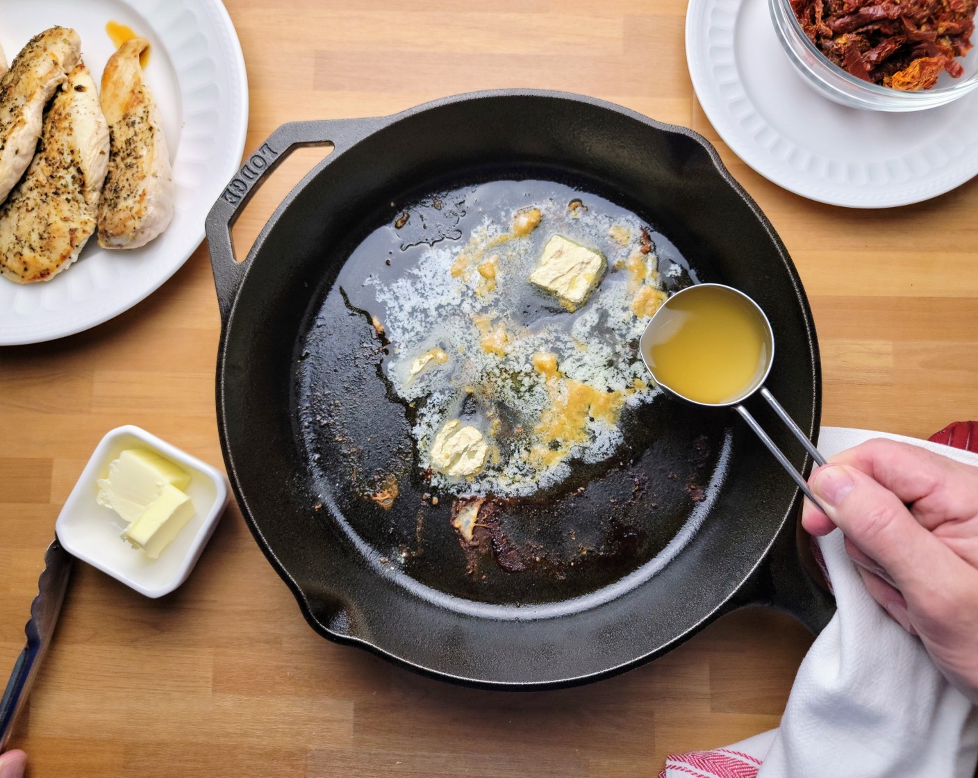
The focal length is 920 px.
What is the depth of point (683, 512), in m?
0.489
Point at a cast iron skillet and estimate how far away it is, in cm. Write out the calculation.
Location: (632, 535)
Opposite edges: (251, 158), (817, 628)
Apparent span = sqrt((817 - 251)^2 + (628 - 158)^2) = 736 px
Physical span ≈ 38.9 cm
Distance from the camera = focal length * physical span / apparent span = 920 * 38.9 / 736 = 48.6 cm
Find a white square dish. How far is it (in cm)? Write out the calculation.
Location: (108, 526)
Opposite edges: (59, 534), (227, 499)
Apparent span = sqrt((227 - 59)^2 + (534 - 499)^2) = 172 px
Physical span ≈ 8.7 cm
Distance from the camera = focal length * physical span / apparent span = 920 * 8.7 / 172 = 46.5 cm
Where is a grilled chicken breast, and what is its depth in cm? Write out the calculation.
Location: (132, 157)
Opposite edges: (130, 39), (136, 246)
Apparent span = sqrt((136 - 130)^2 + (246 - 39)^2) = 207 px
Physical span ≈ 10.9 cm
Distance from the camera = focal length * physical span / apparent span = 920 * 10.9 / 207 = 48.4 cm
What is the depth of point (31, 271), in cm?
48.3
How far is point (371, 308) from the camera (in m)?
0.492
